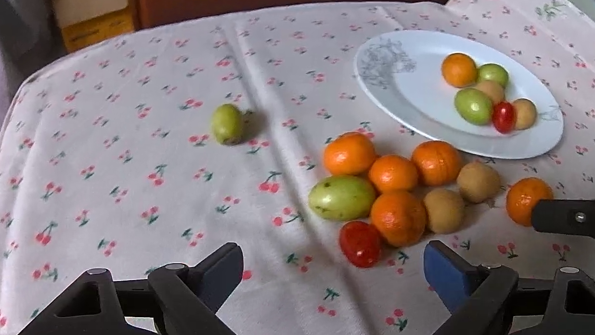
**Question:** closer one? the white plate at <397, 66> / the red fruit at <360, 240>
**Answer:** the red fruit

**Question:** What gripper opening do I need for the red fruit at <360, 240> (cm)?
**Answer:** 2.2 cm

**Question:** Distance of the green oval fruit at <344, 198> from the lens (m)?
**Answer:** 0.198 m

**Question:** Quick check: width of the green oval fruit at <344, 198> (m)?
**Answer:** 0.025 m

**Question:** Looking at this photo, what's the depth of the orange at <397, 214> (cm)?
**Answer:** 18.8 cm

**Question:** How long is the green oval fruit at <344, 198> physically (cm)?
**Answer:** 3.8 cm

